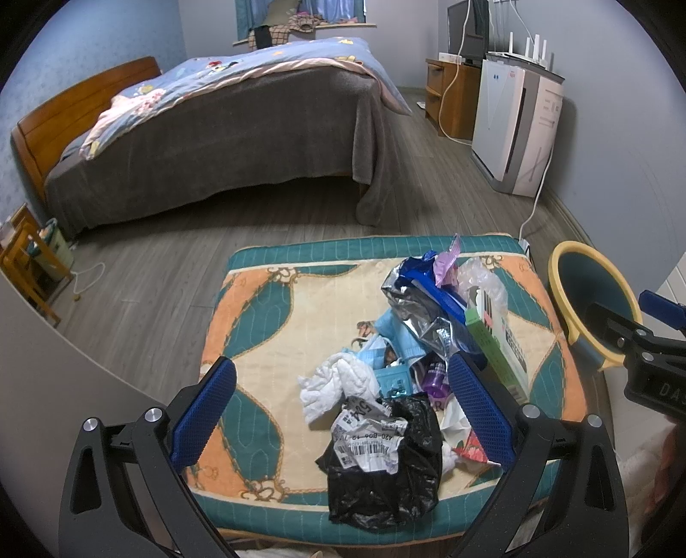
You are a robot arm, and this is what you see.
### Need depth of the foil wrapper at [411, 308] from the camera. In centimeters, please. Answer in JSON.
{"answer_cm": 28.3}

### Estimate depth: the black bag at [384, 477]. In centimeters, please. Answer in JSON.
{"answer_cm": 18.4}

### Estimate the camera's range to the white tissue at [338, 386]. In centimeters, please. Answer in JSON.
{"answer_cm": 24.7}

